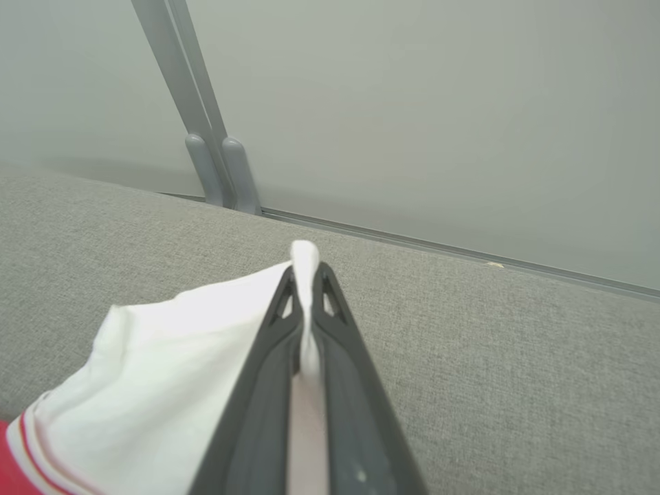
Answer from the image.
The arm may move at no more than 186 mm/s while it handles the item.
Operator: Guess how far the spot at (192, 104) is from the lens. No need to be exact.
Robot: ~499 mm
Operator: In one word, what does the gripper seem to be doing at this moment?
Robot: Grasping
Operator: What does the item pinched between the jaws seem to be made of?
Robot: Soft white fabric
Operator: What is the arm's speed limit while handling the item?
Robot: The arm's speed limit is 186 mm/s.
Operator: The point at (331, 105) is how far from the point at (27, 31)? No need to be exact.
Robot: ~478 mm
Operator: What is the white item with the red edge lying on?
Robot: A grey textured surface
